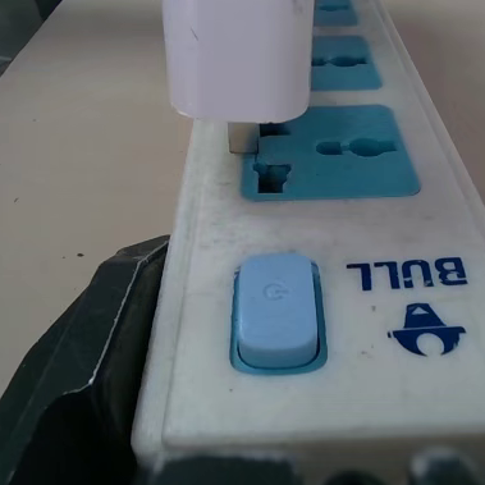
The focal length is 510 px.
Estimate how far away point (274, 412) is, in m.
0.061
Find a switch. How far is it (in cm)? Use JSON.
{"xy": [274, 306], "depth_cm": 6.9}
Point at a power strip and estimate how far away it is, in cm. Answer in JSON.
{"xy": [442, 358], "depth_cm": 6.6}
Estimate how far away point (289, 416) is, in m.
0.061
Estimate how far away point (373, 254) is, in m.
0.079
